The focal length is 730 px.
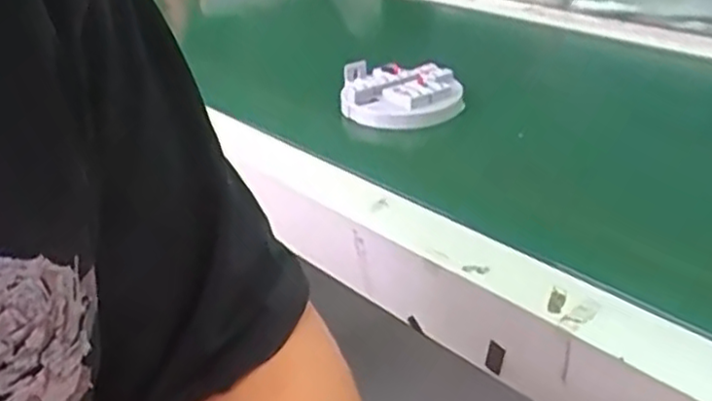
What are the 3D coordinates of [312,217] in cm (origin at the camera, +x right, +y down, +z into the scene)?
(-2.9, 1.1, 49.0)

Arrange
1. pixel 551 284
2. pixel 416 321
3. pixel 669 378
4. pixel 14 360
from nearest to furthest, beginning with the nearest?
pixel 14 360, pixel 669 378, pixel 551 284, pixel 416 321

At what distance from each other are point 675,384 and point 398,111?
13.03 inches

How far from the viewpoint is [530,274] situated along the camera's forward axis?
389 mm

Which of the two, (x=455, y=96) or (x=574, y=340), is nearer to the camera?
(x=574, y=340)

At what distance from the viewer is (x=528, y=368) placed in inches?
15.06

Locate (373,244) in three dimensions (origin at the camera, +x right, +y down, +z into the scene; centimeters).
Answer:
(1.0, 2.7, 44.8)

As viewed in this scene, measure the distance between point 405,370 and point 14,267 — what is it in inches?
12.35

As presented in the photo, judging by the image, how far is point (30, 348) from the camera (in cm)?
19.8

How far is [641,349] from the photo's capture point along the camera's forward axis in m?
0.331

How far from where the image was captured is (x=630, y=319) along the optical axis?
13.80 inches

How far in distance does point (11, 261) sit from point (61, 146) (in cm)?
5.0

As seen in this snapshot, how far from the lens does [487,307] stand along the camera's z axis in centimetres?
38.9

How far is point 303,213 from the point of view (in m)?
0.497

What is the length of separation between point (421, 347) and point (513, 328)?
0.084 m

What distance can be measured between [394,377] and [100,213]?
0.947 feet

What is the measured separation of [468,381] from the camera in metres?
0.426

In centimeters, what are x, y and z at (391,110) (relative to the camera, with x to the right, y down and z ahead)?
(2.9, -7.3, 59.1)

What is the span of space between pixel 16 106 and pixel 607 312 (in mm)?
278

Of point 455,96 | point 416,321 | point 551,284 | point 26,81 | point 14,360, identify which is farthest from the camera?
point 455,96

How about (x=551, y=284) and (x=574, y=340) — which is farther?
(x=551, y=284)

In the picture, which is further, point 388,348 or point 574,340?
point 388,348

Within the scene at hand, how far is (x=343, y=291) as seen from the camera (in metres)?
0.493
